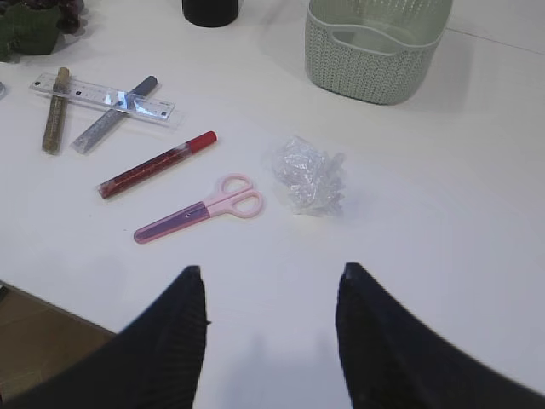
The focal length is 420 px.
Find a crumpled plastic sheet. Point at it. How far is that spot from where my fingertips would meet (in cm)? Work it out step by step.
Where the fingertips would meet: pixel (269, 276), depth ≈ 12.1 cm
Crumpled plastic sheet: pixel (308, 175), depth ≈ 39.9 cm
Forward = object depth − fingertip depth = 39.9 − 12.1 = 27.8 cm
Right of the fingertips ≈ 3.4 cm
Down from the fingertips ≈ -3.8 cm
Distance = √(forward² + right² + down²) = √(27.8² + 3.4² + (-3.8)²) = 28.3 cm
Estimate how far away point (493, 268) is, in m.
0.383
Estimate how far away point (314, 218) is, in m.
0.405
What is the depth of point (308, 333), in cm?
33.7
